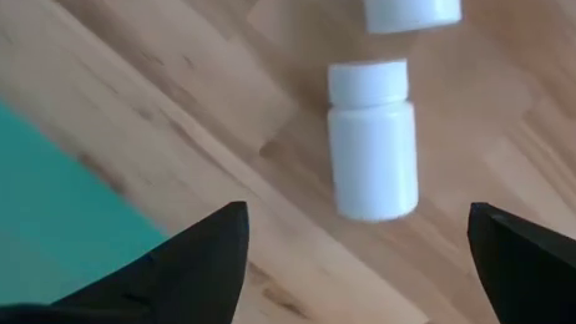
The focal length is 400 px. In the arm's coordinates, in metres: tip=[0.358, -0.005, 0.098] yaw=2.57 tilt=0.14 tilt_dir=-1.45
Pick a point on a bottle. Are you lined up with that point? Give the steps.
Bottle: at (370, 117)
Where the gripper would land: (365, 150)
Gap right in the image ≈ 0.002 m
Gap up in the image ≈ 0.014 m
Image right, in the arm's axes = (cos(yaw), sin(yaw)) = (cos(2.57), sin(2.57)) = (-0.841, 0.541)
Image up, in the arm's axes = (-sin(yaw), cos(yaw)) = (-0.541, -0.841)
Move = gap right × image right + gap up × image up = 0.002 × (-0.841, 0.541) + 0.014 × (-0.541, -0.841) = (-0.009, -0.011) m
Target = tip + move = (0.358, -0.005) + (-0.009, -0.011) = (0.349, -0.016) m
Distance to move = √((-0.009)² + (-0.011)²) = 0.014 m
Lined up (within 0.02 m)? 0.014 < 0.02, so yes
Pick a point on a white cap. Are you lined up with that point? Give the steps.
White cap: at (367, 84)
Where the gripper would land: (365, 150)
Gap right in the image ≈ 0.000 m
Gap up in the image ≈ 0.028 m
Image right, in the arm's axes = (cos(yaw), sin(yaw)) = (cos(2.57), sin(2.57)) = (-0.841, 0.541)
Image up, in the arm's axes = (-sin(yaw), cos(yaw)) = (-0.541, -0.841)
Move = gap right × image right + gap up × image up = 0.000 × (-0.841, 0.541) + 0.028 × (-0.541, -0.841) = (-0.015, -0.024) m
Target = tip + move = (0.358, -0.005) + (-0.015, -0.024) = (0.343, -0.029) m
Distance to move = √((-0.015)² + (-0.024)²) = 0.028 m
Lined up (within 0.02 m)? 0.028 ≥ 0.02, so no
